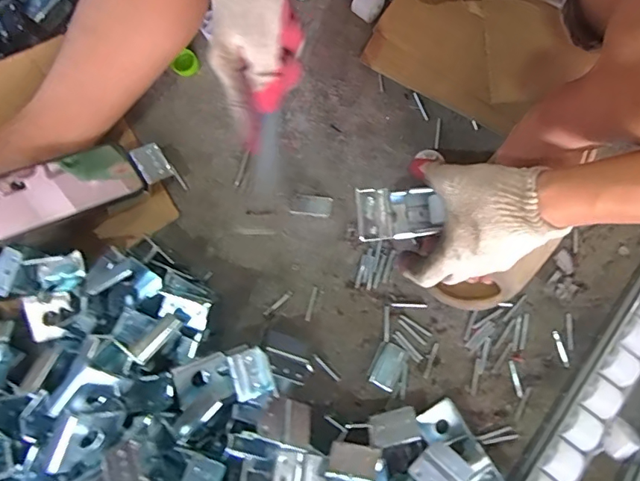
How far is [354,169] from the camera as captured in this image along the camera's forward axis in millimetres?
554

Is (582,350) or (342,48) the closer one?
(582,350)

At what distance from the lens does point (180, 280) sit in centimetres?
51.2

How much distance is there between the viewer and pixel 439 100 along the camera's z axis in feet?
1.796

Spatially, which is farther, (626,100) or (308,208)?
(308,208)

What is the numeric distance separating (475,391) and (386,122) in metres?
0.318

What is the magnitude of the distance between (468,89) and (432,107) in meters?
0.048

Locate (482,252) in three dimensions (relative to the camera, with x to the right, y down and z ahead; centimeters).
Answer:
(13.5, 1.0, 38.6)

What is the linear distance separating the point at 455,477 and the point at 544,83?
425 mm

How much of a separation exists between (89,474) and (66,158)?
30.8cm

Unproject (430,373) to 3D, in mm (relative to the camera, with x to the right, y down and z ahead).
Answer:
(121, 142, 520)

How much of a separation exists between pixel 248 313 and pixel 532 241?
0.314 metres

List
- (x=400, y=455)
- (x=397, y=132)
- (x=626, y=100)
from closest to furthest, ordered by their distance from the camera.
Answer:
(x=626, y=100) → (x=400, y=455) → (x=397, y=132)

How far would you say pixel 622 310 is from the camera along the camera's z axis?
48.5 centimetres

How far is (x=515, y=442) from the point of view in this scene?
19.78 inches

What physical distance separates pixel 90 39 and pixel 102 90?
0.053 metres

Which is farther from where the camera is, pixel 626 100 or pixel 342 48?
pixel 342 48

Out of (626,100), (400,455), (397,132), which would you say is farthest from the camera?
(397,132)

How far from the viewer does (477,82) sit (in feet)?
1.765

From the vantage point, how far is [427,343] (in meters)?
0.522

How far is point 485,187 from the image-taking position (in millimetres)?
366

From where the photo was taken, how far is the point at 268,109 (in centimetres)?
41.3

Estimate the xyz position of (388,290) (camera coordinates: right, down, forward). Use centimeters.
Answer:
(7.9, 5.4, 53.4)
